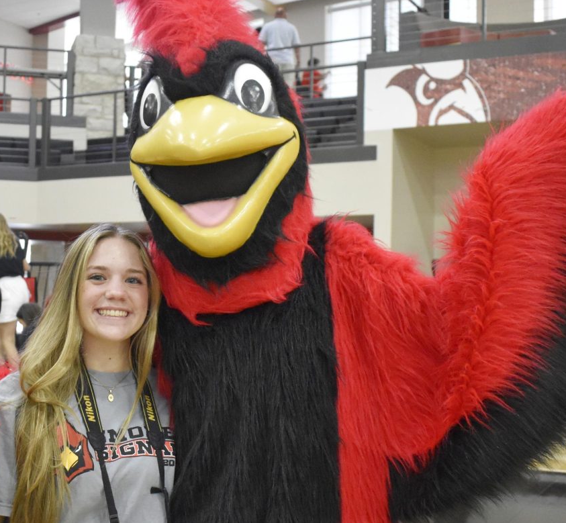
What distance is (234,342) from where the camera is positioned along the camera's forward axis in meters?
1.47

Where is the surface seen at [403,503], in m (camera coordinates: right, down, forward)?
(0.22, 0.44, 1.46)

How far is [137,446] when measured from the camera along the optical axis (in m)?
1.39

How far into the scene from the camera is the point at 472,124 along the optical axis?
7319mm

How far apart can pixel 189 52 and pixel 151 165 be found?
0.72 ft

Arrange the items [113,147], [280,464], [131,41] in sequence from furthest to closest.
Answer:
[113,147] → [131,41] → [280,464]

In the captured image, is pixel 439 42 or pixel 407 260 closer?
pixel 407 260

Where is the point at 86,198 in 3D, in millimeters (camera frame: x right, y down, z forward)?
(-2302, -737, 9681)

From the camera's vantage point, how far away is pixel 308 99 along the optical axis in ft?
31.1

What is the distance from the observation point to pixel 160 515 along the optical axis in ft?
4.54

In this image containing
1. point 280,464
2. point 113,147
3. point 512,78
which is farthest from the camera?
point 113,147

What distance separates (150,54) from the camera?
1598mm

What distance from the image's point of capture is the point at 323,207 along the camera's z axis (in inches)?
316

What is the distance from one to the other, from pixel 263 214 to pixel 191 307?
0.22 m

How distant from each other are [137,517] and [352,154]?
671 cm

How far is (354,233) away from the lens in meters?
1.57

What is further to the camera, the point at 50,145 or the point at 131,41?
the point at 50,145

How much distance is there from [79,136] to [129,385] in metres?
9.94

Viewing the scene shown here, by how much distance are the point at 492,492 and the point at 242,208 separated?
660 mm

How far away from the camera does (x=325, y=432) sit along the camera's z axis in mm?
1423

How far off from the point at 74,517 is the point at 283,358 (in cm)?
44

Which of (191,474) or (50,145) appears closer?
(191,474)

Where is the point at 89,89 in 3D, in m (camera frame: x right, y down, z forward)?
(-2.65, -2.35, 11.39)
